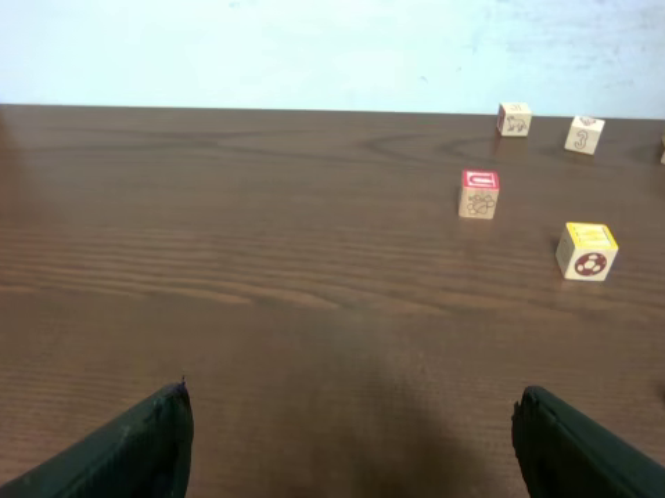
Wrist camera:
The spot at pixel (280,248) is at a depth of 0.359 meters.
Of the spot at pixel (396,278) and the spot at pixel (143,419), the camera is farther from the spot at pixel (396,278).
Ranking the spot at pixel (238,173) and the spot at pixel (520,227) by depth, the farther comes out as the spot at pixel (238,173).
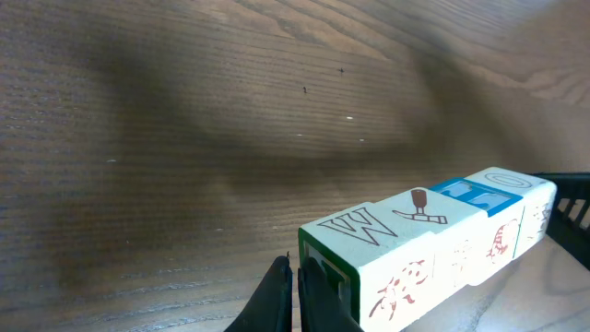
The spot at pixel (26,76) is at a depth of 0.121 meters.
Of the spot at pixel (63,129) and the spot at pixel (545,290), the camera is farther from the spot at pixel (545,290).
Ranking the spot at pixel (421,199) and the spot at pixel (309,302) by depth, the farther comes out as the spot at pixel (421,199).
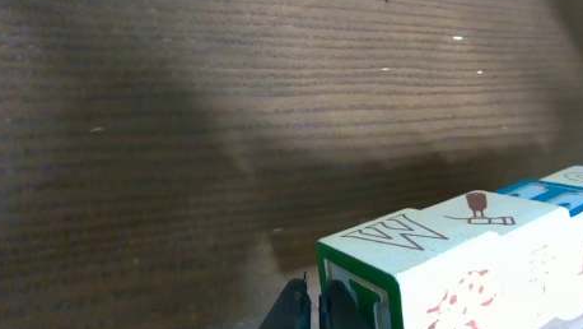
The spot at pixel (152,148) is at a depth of 0.117 meters.
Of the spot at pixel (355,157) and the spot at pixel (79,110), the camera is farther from the spot at pixel (355,157).
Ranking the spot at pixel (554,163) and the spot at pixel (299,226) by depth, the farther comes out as the spot at pixel (554,163).
